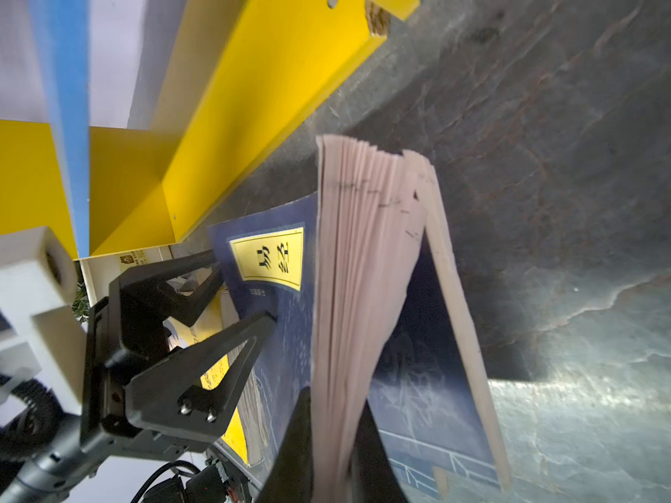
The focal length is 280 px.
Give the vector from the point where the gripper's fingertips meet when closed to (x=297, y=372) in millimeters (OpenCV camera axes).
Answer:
(-18, 18, 69)

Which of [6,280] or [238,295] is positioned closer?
[6,280]

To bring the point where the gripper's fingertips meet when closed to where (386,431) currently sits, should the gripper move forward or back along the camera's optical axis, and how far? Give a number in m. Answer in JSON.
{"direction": "forward", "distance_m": 0.046}

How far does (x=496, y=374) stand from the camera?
0.148 metres

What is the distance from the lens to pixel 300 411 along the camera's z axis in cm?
7.9

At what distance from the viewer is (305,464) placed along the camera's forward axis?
64 millimetres

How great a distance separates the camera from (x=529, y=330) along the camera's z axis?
0.440ft

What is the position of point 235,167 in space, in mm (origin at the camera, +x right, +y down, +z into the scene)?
(-104, -83, 289)

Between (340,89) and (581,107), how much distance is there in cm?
13.0

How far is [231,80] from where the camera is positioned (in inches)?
10.43

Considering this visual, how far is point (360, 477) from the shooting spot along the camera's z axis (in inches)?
2.43

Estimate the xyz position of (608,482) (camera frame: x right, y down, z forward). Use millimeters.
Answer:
(114, 91, 124)

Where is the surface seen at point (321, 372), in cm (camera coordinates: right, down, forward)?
(-0.4, 2.8, 7.2)

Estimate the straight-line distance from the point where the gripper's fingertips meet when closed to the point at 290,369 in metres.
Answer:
0.080

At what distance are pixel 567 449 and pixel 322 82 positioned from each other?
224 millimetres

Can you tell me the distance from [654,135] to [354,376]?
12.4 cm

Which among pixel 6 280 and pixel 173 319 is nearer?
pixel 6 280

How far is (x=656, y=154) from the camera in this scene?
97mm

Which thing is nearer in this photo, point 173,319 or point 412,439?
point 412,439

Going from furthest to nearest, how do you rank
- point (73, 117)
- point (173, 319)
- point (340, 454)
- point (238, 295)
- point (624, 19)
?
point (173, 319) > point (238, 295) > point (73, 117) > point (624, 19) > point (340, 454)

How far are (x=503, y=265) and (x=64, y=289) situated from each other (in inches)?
8.62

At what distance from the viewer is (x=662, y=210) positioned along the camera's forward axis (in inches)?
3.87

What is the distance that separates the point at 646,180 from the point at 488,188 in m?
0.050

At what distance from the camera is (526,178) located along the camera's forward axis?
123 millimetres

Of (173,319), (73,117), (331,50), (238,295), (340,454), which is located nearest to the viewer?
(340,454)

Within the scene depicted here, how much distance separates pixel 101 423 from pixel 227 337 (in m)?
0.073

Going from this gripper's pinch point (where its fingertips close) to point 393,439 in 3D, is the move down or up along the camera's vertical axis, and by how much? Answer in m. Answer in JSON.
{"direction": "down", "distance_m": 0.037}
